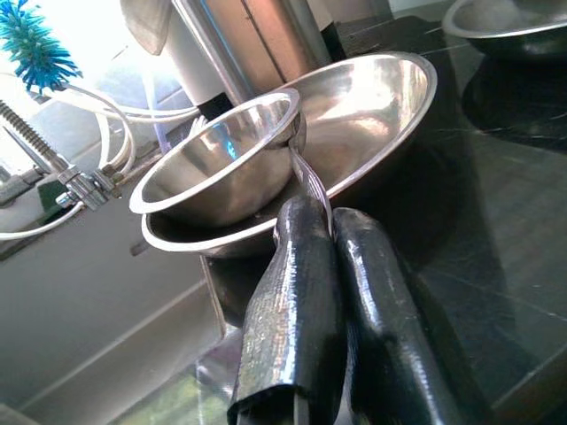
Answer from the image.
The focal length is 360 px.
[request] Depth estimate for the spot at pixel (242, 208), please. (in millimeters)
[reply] 199 millimeters.
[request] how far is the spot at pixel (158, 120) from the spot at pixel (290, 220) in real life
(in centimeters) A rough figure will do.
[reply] 46 centimeters.
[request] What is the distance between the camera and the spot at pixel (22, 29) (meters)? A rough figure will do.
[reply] 0.34 meters.
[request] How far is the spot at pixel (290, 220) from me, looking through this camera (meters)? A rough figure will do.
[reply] 0.08 meters.
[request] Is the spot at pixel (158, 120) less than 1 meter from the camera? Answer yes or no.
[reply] Yes.
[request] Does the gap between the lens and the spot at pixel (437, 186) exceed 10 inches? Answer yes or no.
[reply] No.
